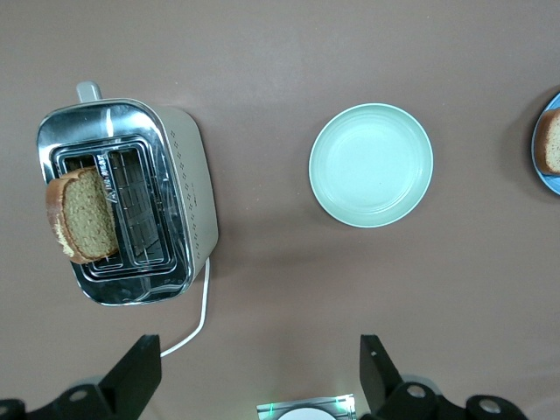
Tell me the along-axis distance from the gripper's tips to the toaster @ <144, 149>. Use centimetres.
Around 23.0 centimetres to go.
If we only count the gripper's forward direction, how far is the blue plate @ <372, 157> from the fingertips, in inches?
About 15.9 inches, forward only.
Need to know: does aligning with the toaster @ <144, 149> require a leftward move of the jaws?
yep
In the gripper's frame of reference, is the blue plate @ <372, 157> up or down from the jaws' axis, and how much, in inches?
The up/down move of the end effector in its own frame that lines it up with the blue plate @ <372, 157> is 4.7 inches up.
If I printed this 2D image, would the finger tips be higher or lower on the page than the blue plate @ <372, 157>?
In the 2D image, the finger tips appear lower than the blue plate @ <372, 157>.
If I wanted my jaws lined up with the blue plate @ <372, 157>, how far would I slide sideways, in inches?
Roughly 6.2 inches right for the blue plate @ <372, 157>.
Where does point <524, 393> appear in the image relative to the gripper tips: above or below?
In the image, point <524, 393> is below the gripper tips.
